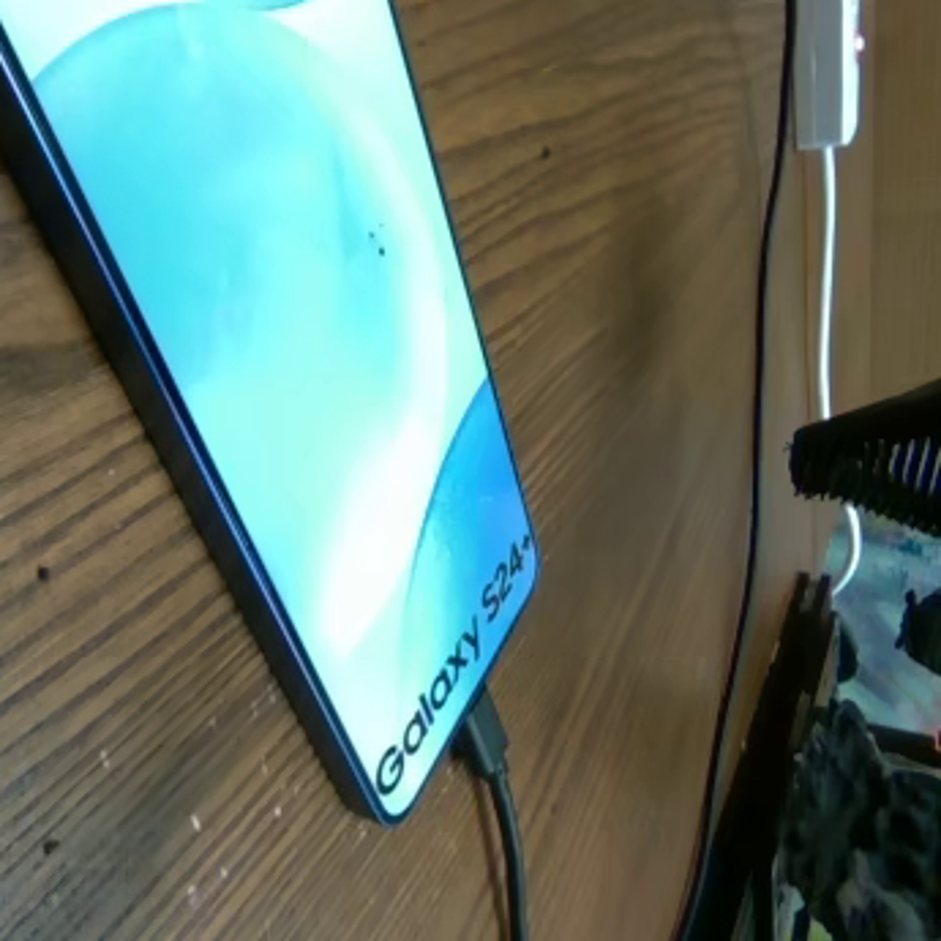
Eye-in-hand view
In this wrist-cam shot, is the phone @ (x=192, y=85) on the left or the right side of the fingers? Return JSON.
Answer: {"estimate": "left"}
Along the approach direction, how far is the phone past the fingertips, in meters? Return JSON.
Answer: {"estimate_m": 0.048}
